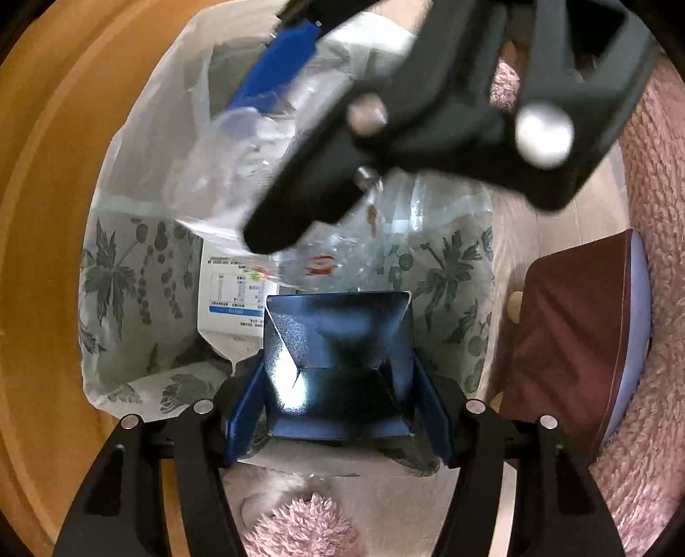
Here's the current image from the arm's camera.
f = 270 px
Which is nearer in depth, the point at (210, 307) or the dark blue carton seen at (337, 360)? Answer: the dark blue carton seen at (337, 360)
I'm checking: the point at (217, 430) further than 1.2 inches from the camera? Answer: yes
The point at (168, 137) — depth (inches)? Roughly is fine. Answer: 5 inches
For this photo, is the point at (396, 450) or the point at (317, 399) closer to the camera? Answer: the point at (317, 399)
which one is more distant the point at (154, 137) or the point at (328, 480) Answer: the point at (328, 480)
